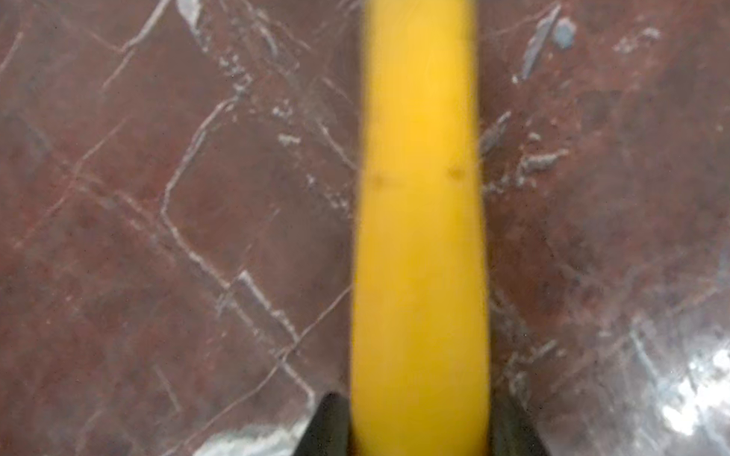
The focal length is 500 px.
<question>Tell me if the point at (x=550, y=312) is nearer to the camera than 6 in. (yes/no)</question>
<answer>yes</answer>
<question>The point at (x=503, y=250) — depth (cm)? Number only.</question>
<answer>9.8</answer>
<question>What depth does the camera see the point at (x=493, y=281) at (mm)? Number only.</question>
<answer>100</answer>
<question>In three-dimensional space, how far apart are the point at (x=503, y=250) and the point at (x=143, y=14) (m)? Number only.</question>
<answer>0.087</answer>
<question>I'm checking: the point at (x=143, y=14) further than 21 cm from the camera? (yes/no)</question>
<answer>no</answer>
